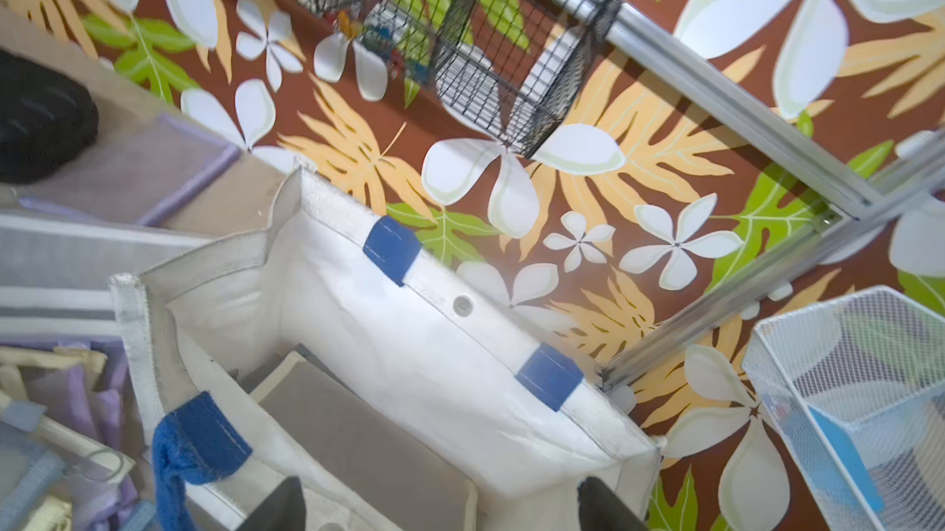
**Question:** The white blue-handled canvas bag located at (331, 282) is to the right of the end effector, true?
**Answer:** no

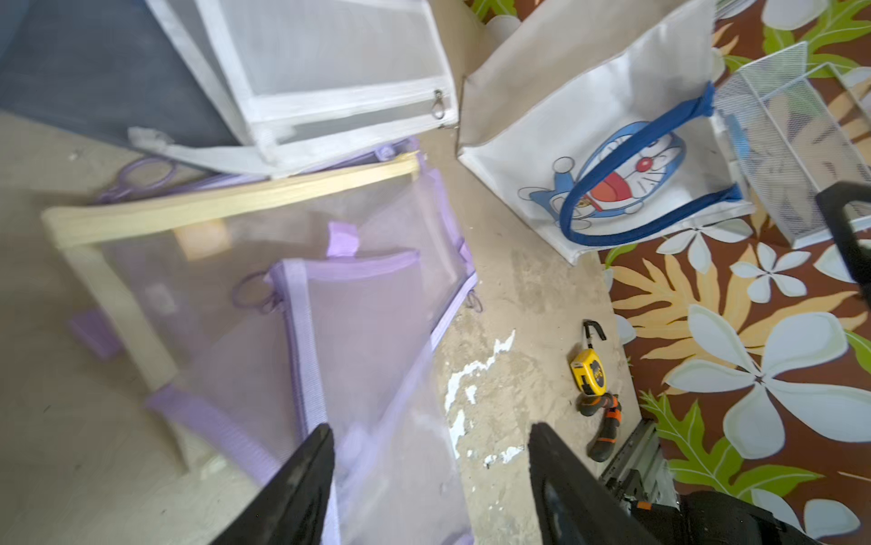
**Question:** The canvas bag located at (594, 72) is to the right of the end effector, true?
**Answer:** yes

